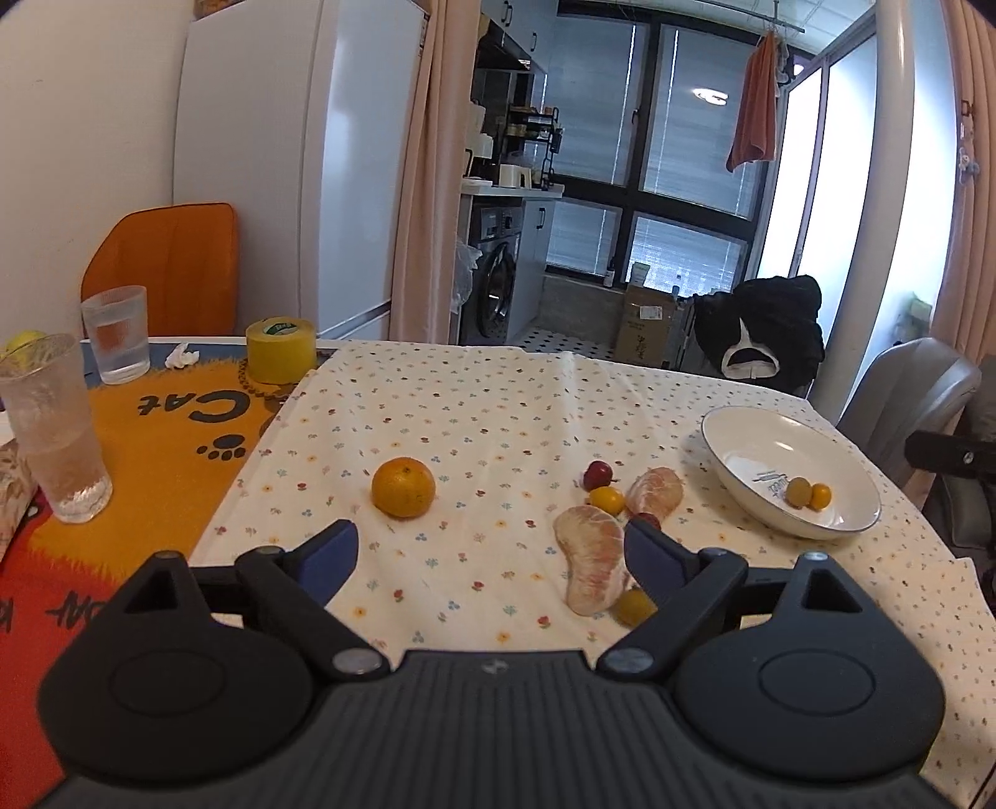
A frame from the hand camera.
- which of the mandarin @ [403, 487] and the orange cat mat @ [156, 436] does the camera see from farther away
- Seen from the camera, of the mandarin @ [403, 487] and the orange cat mat @ [156, 436] the further one is the orange cat mat.
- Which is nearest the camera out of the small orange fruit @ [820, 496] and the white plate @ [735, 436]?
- Between the small orange fruit @ [820, 496] and the white plate @ [735, 436], the one that comes first in depth is the small orange fruit.
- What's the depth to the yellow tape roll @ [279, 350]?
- From the lens, the yellow tape roll @ [279, 350] is about 44.1 centimetres away.
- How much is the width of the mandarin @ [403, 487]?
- The real width of the mandarin @ [403, 487] is roughly 4.4 centimetres.
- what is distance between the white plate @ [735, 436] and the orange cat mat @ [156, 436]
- The segment joining the white plate @ [735, 436] and the orange cat mat @ [156, 436] has a length of 56.9 centimetres.
